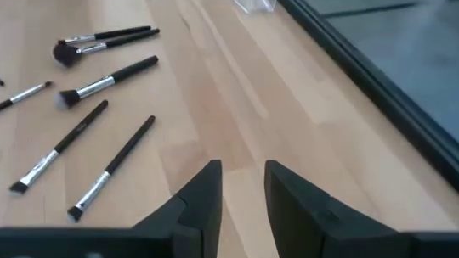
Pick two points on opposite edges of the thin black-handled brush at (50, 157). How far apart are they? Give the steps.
Physical size ≈ 12.5 cm
Edges: (13, 192), (106, 106)
Size in pixels = √((106 − 13)² + (192 − 106)²) = 127 px
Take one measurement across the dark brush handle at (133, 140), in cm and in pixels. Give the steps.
Physical size ≈ 7.9 cm
Edges: (108, 172), (153, 116)
Size in pixels = √((153 − 108)² + (172 − 116)²) = 72 px
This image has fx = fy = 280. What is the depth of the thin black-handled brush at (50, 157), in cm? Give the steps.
Depth = focal length × physical size ÷ size in pixels = 280 × 12.5 ÷ 127 = 27.6 cm
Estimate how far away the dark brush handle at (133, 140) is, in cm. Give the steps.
Depth = focal length × physical size ÷ size in pixels = 280 × 7.9 ÷ 72 = 30.7 cm
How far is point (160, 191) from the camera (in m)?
0.267
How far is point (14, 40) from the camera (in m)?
0.387
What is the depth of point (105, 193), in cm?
26.1
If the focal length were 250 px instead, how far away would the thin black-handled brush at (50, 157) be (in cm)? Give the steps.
Depth = focal length × physical size ÷ size in pixels = 250 × 12.5 ÷ 127 = 24.6 cm
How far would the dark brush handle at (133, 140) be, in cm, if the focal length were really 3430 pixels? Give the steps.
Depth = focal length × physical size ÷ size in pixels = 3430 × 7.9 ÷ 72 = 376.3 cm
